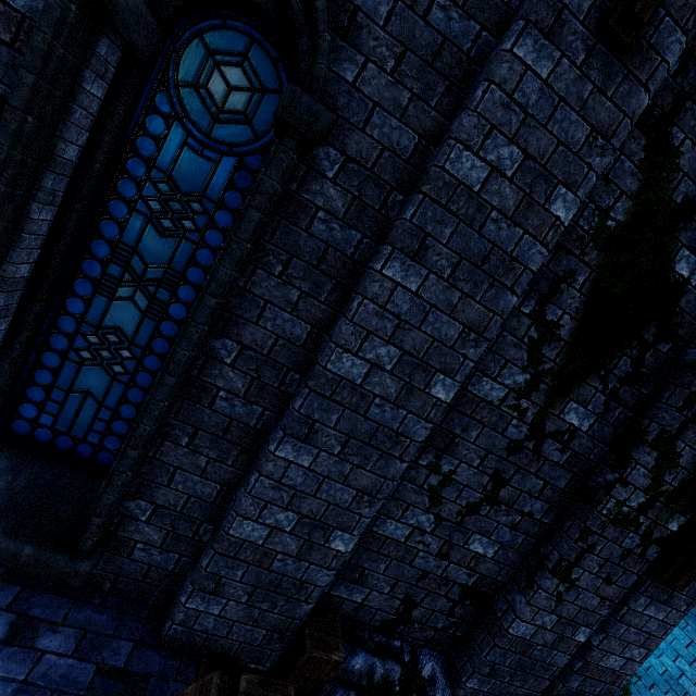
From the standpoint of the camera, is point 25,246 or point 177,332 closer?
point 25,246

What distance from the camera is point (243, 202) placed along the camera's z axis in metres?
2.73

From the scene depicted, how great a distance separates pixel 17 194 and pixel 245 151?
142cm

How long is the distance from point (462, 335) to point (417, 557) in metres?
2.26

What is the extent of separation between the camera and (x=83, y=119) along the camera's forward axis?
210 centimetres

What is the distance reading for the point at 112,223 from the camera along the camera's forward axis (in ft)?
8.64

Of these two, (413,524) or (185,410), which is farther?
(413,524)

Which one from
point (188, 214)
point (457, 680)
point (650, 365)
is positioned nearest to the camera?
point (188, 214)

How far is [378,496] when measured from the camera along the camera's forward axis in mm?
2742

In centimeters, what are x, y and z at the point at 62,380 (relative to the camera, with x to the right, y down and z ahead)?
(-235, 26, 287)

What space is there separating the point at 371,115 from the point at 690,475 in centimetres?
412

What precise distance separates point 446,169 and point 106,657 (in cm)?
417

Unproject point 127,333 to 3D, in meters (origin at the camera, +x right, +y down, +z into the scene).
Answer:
(-1.80, -0.12, 2.85)

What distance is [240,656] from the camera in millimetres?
2957

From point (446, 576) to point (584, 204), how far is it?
3.56 metres

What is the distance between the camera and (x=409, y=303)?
7.79 feet

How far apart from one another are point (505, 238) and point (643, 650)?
475cm

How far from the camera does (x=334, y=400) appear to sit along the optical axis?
2477 mm

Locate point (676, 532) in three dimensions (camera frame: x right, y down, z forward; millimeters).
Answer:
(3272, 1833, 3461)

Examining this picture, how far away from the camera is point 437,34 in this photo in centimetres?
224

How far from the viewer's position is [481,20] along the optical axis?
7.39 feet

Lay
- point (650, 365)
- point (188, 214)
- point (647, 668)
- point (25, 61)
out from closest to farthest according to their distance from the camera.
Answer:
1. point (25, 61)
2. point (188, 214)
3. point (650, 365)
4. point (647, 668)

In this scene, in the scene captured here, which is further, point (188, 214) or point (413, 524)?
point (413, 524)
